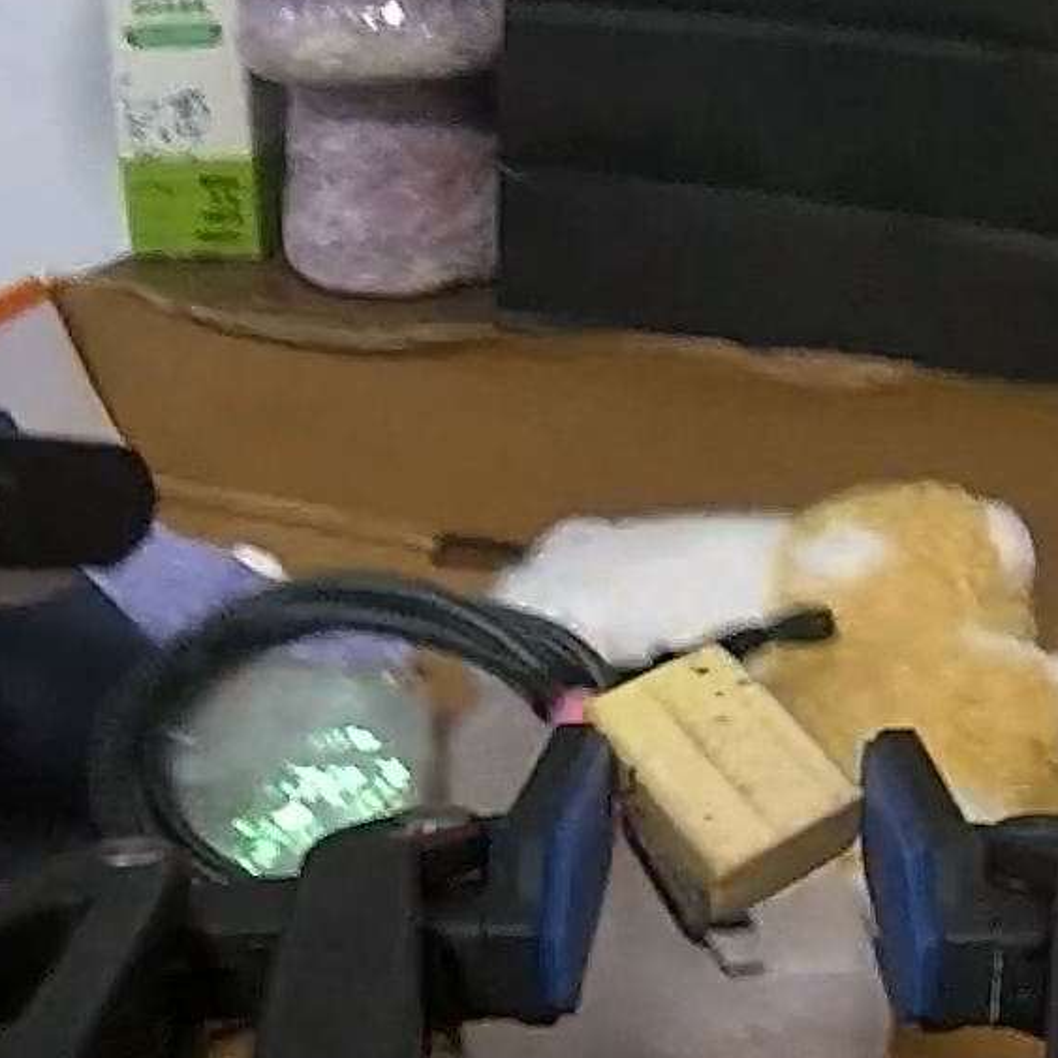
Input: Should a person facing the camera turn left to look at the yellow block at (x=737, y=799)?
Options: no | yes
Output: yes
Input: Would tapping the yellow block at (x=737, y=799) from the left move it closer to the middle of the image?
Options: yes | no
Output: no
